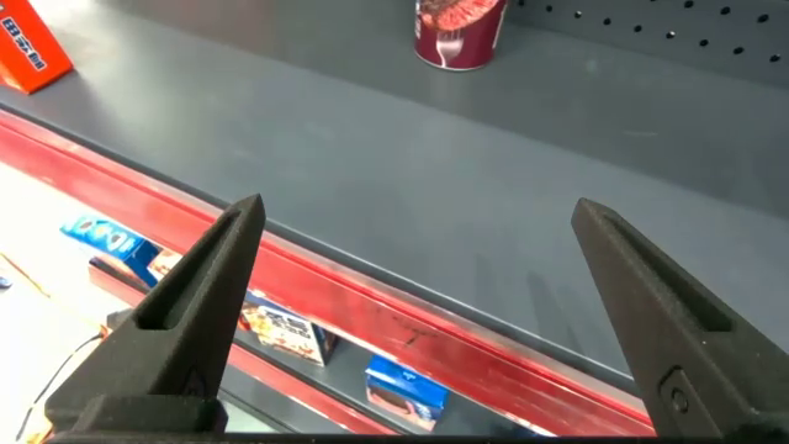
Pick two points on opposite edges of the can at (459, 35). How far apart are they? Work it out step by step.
Real size ≈ 6.8 cm
Endpoints: (416, 35), (498, 35)
Size in the image = 498 − 416 = 82 px
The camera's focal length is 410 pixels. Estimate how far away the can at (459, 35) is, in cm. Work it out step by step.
Depth = focal length × real size ÷ size in the image = 410 × 6.8 ÷ 82 = 34.0 cm
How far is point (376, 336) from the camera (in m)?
0.258
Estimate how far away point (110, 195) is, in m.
0.288
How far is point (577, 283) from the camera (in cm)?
23.0
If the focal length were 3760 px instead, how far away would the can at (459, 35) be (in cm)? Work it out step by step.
Depth = focal length × real size ÷ size in the image = 3760 × 6.8 ÷ 82 = 311.8 cm
